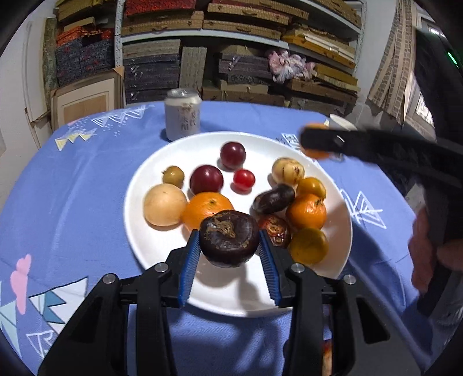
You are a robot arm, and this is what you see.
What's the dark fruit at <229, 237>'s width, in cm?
I'd put it at 3.8 centimetres.

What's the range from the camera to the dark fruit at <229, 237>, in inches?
About 4.2 inches from the camera.

